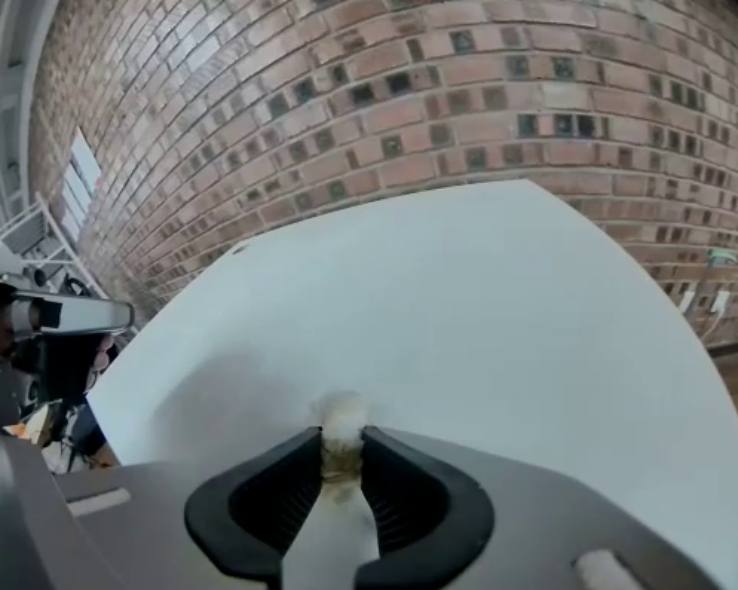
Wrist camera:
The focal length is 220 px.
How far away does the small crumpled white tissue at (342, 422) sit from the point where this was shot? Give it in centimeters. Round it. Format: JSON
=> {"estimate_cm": 10}
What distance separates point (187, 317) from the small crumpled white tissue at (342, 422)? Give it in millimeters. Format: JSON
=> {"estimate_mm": 402}
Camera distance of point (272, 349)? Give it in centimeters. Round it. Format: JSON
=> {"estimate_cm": 21}
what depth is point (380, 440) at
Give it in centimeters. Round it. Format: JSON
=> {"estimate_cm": 8}
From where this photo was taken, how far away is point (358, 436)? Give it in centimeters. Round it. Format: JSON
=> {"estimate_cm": 9}
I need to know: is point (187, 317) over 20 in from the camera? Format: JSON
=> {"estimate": false}
